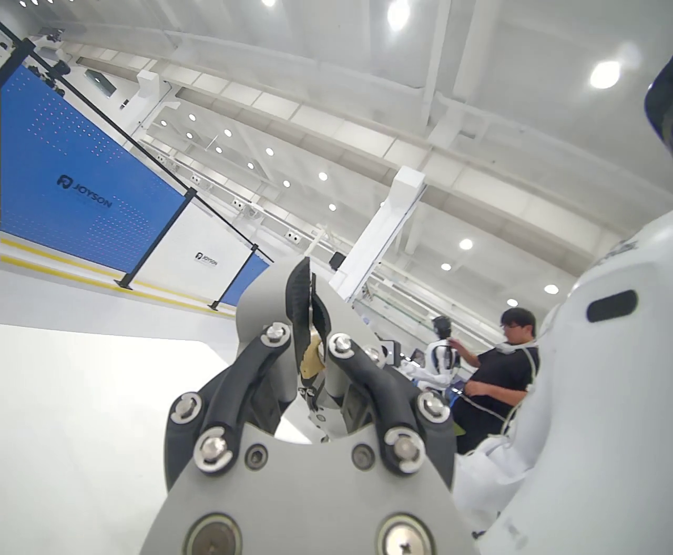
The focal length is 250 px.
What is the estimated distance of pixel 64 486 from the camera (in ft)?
0.761

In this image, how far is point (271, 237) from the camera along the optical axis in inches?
285.52

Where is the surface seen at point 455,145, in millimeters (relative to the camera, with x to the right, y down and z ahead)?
(2538, -2502, 4527)

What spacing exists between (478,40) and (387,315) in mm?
5727

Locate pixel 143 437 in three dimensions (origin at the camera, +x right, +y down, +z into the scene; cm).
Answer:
(-26.5, 23.9, 36.3)

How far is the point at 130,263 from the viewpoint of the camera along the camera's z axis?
7.623 feet

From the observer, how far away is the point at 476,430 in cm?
140.5

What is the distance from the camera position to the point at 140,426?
1.230 ft

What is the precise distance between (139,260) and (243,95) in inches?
227.05

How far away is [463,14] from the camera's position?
2804 mm

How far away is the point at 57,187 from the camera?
1591mm

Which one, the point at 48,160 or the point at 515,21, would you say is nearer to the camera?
the point at 48,160

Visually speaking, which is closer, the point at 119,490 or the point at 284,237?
the point at 119,490

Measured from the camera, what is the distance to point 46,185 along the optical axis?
153.2 cm

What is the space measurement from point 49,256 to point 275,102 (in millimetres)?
5965

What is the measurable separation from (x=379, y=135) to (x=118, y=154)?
5085mm

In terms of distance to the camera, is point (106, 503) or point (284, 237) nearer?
point (106, 503)
